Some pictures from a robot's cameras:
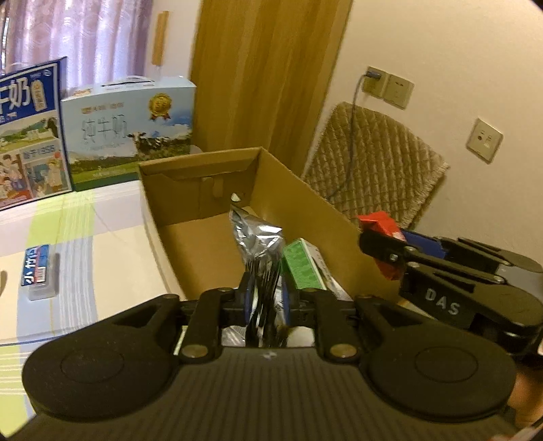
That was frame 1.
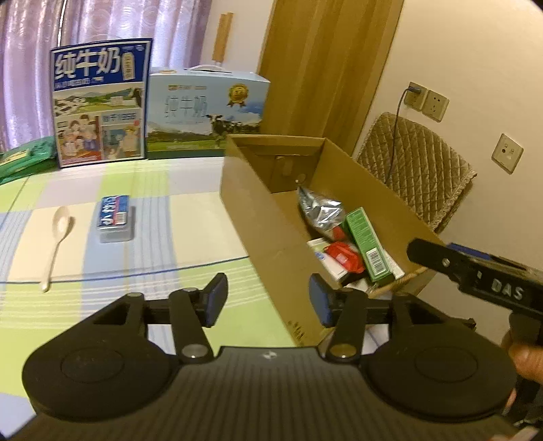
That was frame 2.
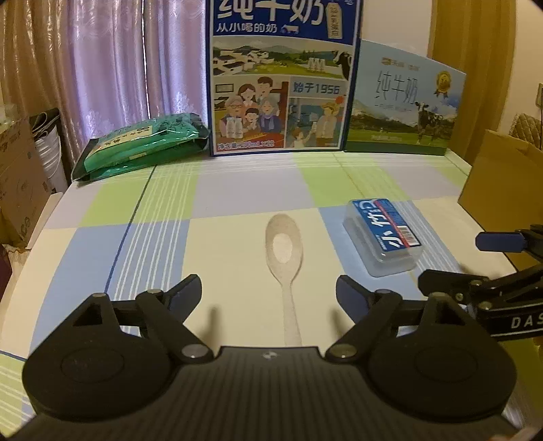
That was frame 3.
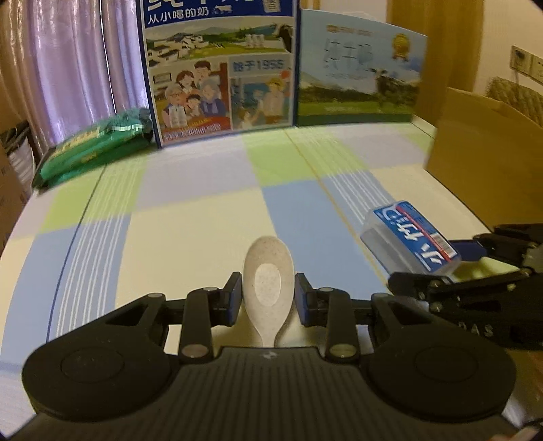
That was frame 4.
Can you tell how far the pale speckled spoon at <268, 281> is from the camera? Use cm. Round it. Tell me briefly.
Close to 16 centimetres.
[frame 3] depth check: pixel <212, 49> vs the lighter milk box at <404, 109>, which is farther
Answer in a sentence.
The lighter milk box at <404, 109> is further away.
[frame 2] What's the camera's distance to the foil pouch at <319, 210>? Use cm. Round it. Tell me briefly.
Depth: 43 centimetres.
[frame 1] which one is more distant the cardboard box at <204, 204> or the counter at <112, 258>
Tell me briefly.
the cardboard box
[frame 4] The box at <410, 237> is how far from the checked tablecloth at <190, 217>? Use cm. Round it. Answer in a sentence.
I'd say 20 centimetres.
